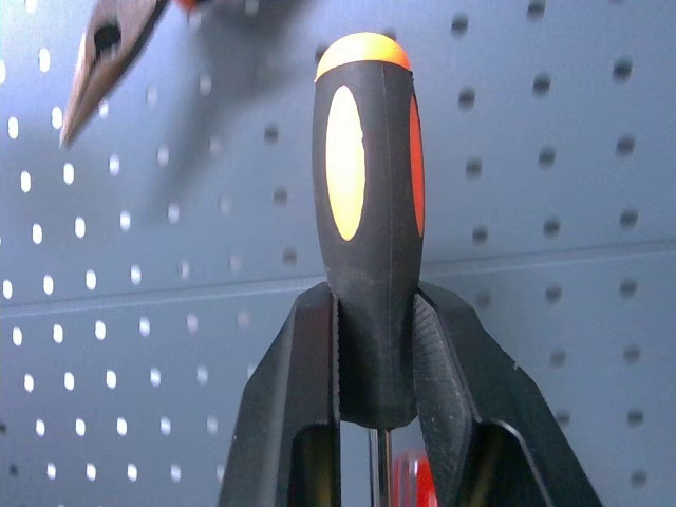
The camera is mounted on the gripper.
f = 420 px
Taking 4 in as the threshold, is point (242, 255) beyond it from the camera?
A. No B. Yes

B

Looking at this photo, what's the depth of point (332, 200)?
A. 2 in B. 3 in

B

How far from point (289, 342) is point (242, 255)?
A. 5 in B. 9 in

A

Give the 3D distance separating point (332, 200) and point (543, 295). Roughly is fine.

5 in.

